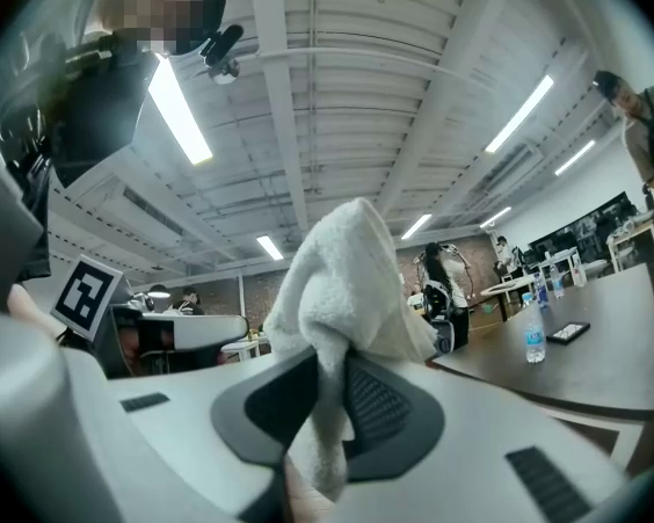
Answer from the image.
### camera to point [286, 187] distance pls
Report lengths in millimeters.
2492mm

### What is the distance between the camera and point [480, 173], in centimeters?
228.5cm

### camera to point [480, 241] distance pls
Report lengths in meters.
4.590m

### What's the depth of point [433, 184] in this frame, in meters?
2.989m

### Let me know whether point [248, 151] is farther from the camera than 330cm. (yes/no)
No

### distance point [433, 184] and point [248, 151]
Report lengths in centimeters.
328.7cm

